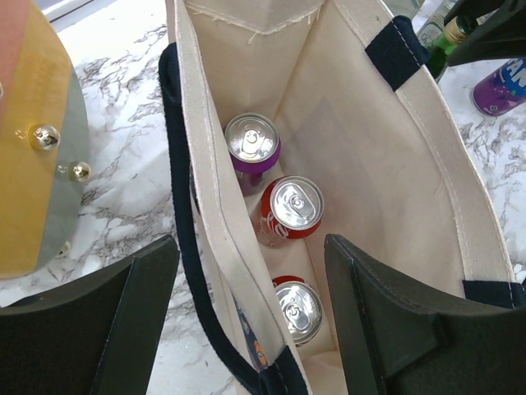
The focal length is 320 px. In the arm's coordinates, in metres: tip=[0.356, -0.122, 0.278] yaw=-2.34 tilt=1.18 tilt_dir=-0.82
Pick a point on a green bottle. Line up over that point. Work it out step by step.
Green bottle: at (463, 25)
Spot straight below the gripper: (244, 252)
Offset right in the picture ≈ 0.212 m
Offset up in the picture ≈ 0.229 m
Picture right, in the arm's axes = (cos(yaw), sin(yaw)) = (cos(-2.34), sin(-2.34)) = (-0.696, -0.718)
Picture up, in the arm's axes = (-sin(yaw), cos(yaw)) = (0.718, -0.696)
Move = offset right × picture right + offset up × picture up = 0.212 × (-0.696, -0.718) + 0.229 × (0.718, -0.696) = (0.017, -0.312) m
Goal = tip + move = (0.356, -0.122) + (0.017, -0.312) = (0.373, -0.434) m
Length of the move = √(0.017² + (-0.312)²) = 0.312 m
Lined up before the move (within 0.02 m)? 0.312 ≥ 0.02, so no
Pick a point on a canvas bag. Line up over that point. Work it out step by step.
Canvas bag: at (366, 129)
Spot straight below the gripper: (244, 252)
Offset right in the picture ≈ 0.105 m
Offset up in the picture ≈ 0.113 m
Picture right, in the arm's axes = (cos(yaw), sin(yaw)) = (cos(-2.34), sin(-2.34)) = (-0.696, -0.718)
Picture up, in the arm's axes = (-sin(yaw), cos(yaw)) = (0.718, -0.696)
Move = offset right × picture right + offset up × picture up = 0.105 × (-0.696, -0.718) + 0.113 × (0.718, -0.696) = (0.008, -0.154) m
Goal = tip + move = (0.356, -0.122) + (0.008, -0.154) = (0.364, -0.276) m
Length of the move = √(0.008² + (-0.154)²) = 0.154 m
Lined up before the move (within 0.02 m)? 0.154 ≥ 0.02, so no
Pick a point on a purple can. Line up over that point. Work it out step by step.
Purple can: at (251, 135)
Spot straight below the gripper: (244, 252)
Offset right in the picture ≈ 0.013 m
Offset up in the picture ≈ 0.133 m
Picture right, in the arm's axes = (cos(yaw), sin(yaw)) = (cos(-2.34), sin(-2.34)) = (-0.696, -0.718)
Picture up, in the arm's axes = (-sin(yaw), cos(yaw)) = (0.718, -0.696)
Move = offset right × picture right + offset up × picture up = 0.013 × (-0.696, -0.718) + 0.133 × (0.718, -0.696) = (0.086, -0.102) m
Goal = tip + move = (0.356, -0.122) + (0.086, -0.102) = (0.442, -0.224) m
Length of the move = √(0.086² + (-0.102)²) = 0.133 m
Lined up before the move (within 0.02 m)? 0.133 ≥ 0.02, so no
